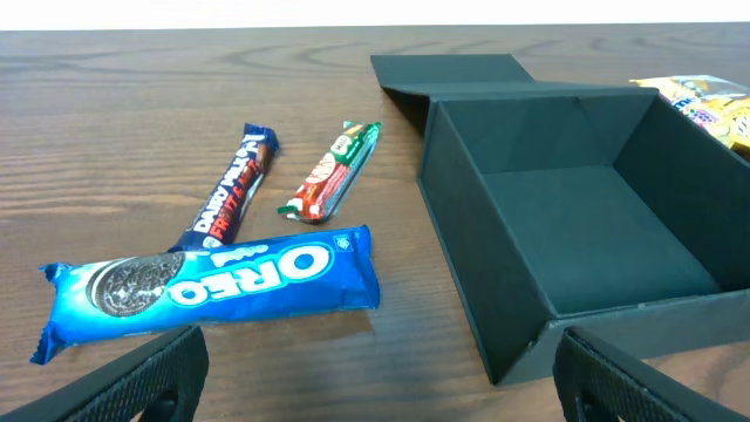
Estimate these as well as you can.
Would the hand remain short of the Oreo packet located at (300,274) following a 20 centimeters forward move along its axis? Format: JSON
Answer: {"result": false}
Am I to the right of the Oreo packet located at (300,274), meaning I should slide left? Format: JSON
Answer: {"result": true}
